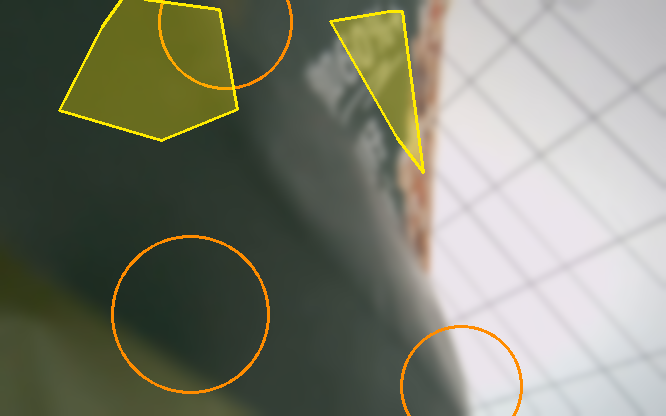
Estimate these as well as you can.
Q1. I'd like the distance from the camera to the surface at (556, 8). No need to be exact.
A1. approx. 0.51 meters

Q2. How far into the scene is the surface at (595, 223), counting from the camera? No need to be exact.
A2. approx. 0.55 meters

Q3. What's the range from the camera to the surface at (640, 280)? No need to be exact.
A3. approx. 0.55 meters

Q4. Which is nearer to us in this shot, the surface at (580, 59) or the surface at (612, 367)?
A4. the surface at (580, 59)

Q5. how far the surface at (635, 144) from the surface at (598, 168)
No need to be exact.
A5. approx. 0.05 meters

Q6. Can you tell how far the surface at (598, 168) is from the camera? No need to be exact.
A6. approx. 0.54 meters

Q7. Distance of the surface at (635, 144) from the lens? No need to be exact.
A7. approx. 0.51 meters

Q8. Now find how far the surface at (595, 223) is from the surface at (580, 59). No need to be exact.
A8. approx. 0.25 meters

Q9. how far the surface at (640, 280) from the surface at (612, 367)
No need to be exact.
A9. approx. 0.16 meters

